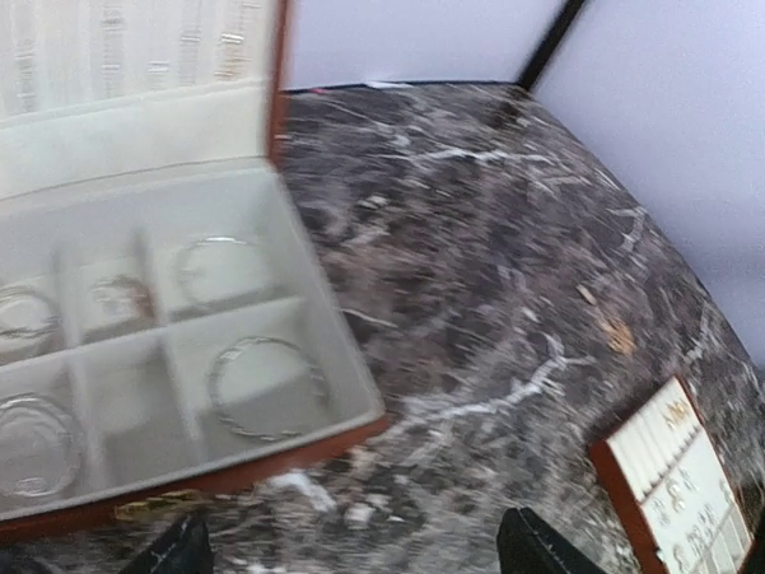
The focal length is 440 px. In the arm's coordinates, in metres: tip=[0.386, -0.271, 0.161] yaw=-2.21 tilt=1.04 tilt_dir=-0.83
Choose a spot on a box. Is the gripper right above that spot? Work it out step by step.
Box: pixel (155, 355)
Going straight down, the gripper lands at: (276, 554)
Gap right in the picture: about -0.079 m
Gap up in the picture: about 0.105 m
Picture right, in the arm's axes = (cos(yaw), sin(yaw)) = (cos(-2.21), sin(-2.21)) = (-0.597, -0.803)
Picture up, in the arm's axes = (-sin(yaw), cos(yaw)) = (0.803, -0.597)
Move = gap right * picture right + gap up * picture up = -0.079 * (-0.597, -0.803) + 0.105 * (0.803, -0.597) = (0.131, 0.001) m
Goal = tip + move = (0.386, -0.271) + (0.131, 0.001) = (0.517, -0.270) m
Length of the move = sqrt(0.131^2 + 0.001^2) = 0.131 m
Lined up (within 0.02 m)? 0.131 >= 0.02, so no
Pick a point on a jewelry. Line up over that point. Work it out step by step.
Jewelry: pixel (28, 442)
Going straight down, the gripper lands at: (276, 554)
Gap right in the picture: about -0.148 m
Gap up in the picture: about 0.040 m
Picture right, in the arm's axes = (cos(yaw), sin(yaw)) = (cos(-2.21), sin(-2.21)) = (-0.597, -0.803)
Picture up, in the arm's axes = (-sin(yaw), cos(yaw)) = (0.803, -0.597)
Move = gap right * picture right + gap up * picture up = -0.148 * (-0.597, -0.803) + 0.040 * (0.803, -0.597) = (0.120, 0.095) m
Goal = tip + move = (0.386, -0.271) + (0.120, 0.095) = (0.506, -0.176) m
Length of the move = sqrt(0.120^2 + 0.095^2) = 0.153 m
Lined up to begin with (within 0.02 m)? 0.153 >= 0.02, so no
